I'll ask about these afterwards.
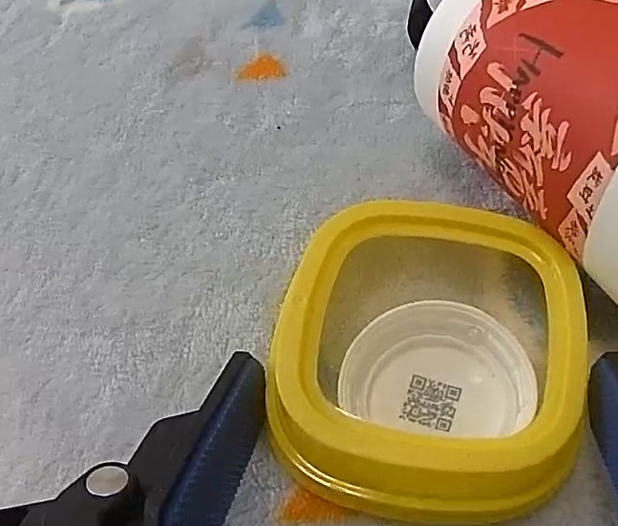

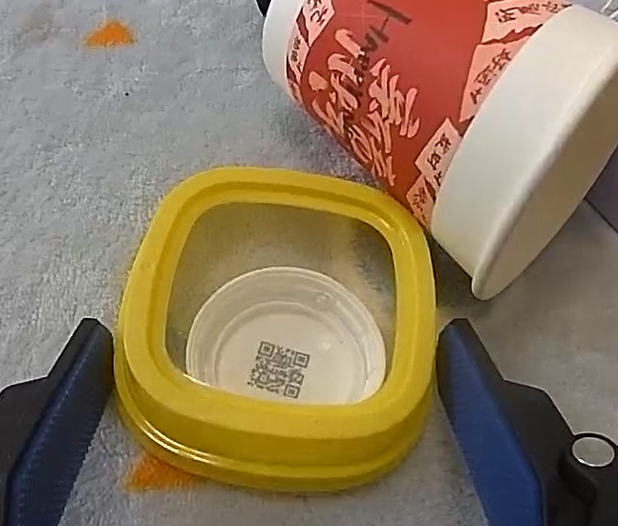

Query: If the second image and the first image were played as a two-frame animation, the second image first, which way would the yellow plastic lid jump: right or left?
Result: right
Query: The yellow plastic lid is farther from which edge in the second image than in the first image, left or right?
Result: right
